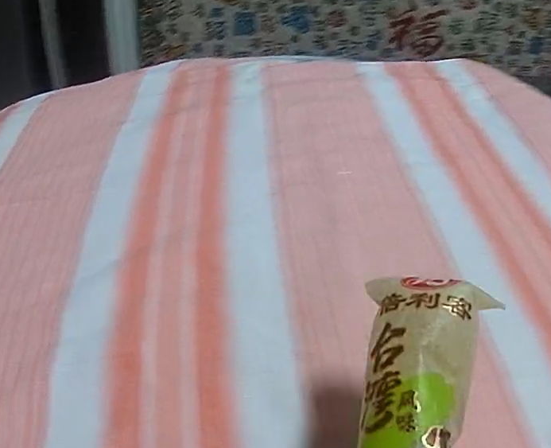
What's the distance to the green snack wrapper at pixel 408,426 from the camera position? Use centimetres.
10.2 cm or so.
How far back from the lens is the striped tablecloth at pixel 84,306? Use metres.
I'd estimate 0.188 m.
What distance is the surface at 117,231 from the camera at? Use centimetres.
22.4 cm.
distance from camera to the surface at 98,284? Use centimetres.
Close to 19.8 cm.
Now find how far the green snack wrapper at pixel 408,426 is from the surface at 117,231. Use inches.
approx 6.6 in
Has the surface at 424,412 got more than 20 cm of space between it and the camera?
nope
